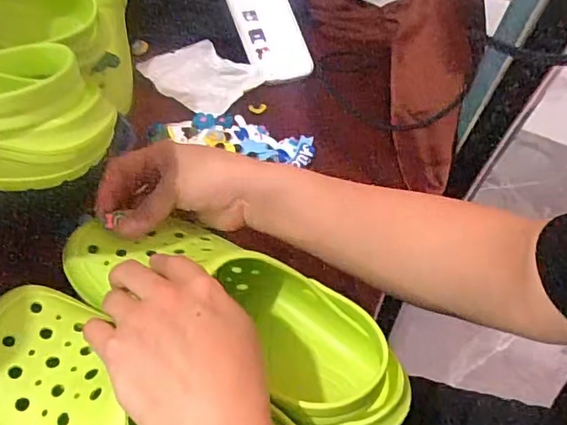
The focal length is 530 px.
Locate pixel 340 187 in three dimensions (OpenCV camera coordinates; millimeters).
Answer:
(44, -19, 413)

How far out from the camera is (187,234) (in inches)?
16.93

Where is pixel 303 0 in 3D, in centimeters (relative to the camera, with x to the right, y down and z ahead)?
(2.9, -31.4, 77.3)

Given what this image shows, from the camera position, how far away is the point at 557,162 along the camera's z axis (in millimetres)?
1636

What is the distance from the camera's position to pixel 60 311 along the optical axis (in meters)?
0.37

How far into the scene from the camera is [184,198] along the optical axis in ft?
1.28

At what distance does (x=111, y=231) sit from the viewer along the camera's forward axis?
41.0cm

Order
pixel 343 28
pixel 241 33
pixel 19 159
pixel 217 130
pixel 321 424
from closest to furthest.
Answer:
pixel 19 159 → pixel 321 424 → pixel 217 130 → pixel 241 33 → pixel 343 28

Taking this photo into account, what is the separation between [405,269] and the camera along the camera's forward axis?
1.322 feet

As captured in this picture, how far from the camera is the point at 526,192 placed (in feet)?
4.94

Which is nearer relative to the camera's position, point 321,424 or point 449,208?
point 321,424

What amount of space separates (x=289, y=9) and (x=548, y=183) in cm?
111.6

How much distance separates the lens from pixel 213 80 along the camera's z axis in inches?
26.18

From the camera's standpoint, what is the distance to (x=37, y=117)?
0.981 feet

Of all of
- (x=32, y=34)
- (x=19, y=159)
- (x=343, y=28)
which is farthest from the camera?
(x=343, y=28)

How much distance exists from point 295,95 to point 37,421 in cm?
48.2

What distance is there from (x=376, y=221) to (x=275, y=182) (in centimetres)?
8.4

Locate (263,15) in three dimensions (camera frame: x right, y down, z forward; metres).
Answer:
(-0.027, -0.267, 0.709)

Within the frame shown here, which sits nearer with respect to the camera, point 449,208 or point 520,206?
point 449,208

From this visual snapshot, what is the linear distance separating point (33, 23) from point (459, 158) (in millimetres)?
462

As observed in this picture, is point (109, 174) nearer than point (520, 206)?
Yes

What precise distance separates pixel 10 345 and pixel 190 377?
0.488 ft

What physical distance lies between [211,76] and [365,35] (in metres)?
0.25
